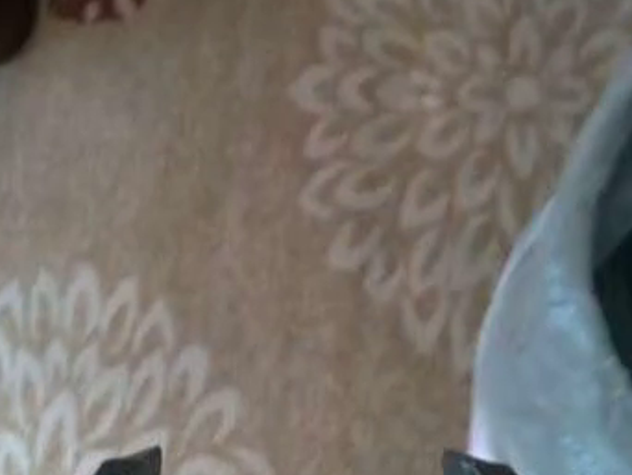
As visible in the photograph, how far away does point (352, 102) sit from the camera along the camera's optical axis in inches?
24.02

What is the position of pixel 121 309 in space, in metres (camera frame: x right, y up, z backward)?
(-0.189, -0.052, -0.564)

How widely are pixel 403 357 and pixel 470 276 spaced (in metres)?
0.082

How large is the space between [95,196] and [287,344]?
238 millimetres

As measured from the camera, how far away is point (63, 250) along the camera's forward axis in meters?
0.590

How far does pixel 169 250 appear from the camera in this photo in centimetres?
57.9

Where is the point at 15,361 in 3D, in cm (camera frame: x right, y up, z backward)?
(-29.3, -9.0, -55.7)

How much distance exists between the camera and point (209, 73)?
2.098ft

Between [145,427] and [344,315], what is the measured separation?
0.196 m

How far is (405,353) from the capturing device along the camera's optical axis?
1.726 ft

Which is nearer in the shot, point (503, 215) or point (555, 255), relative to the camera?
point (555, 255)

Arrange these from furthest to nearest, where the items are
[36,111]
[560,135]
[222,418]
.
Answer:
[36,111] → [560,135] → [222,418]

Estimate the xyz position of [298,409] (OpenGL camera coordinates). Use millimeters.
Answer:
(-17, -112, -520)

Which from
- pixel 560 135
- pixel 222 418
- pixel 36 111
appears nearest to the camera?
pixel 222 418

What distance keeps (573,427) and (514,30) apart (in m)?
0.406

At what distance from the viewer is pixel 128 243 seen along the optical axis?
58.6 centimetres

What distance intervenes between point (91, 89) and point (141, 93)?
6.0 centimetres

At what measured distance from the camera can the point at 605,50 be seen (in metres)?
0.597

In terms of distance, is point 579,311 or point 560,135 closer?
point 579,311

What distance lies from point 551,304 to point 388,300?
26.4cm

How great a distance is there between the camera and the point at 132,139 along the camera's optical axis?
2.046 ft

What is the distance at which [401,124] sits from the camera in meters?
0.596

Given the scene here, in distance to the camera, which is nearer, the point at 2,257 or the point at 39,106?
the point at 2,257
